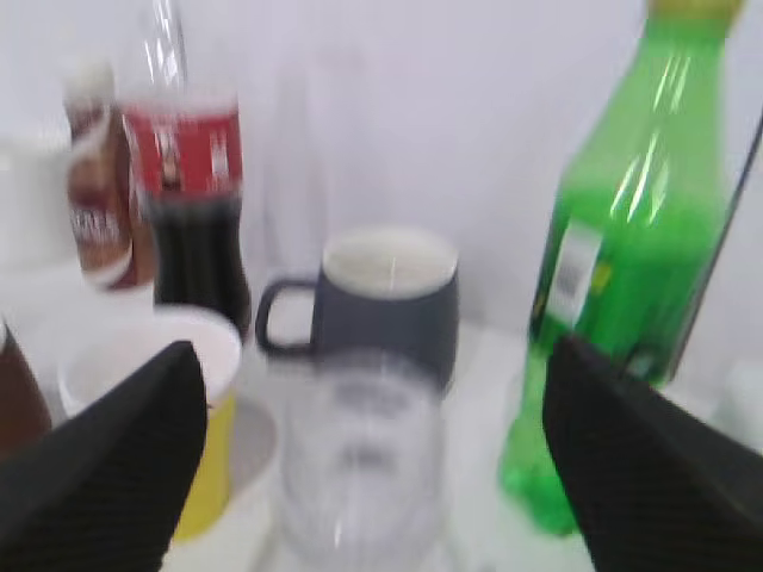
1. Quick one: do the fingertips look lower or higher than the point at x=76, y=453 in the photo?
higher
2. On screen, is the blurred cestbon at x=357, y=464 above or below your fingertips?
below
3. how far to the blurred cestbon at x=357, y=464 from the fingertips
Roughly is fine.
0.21 m
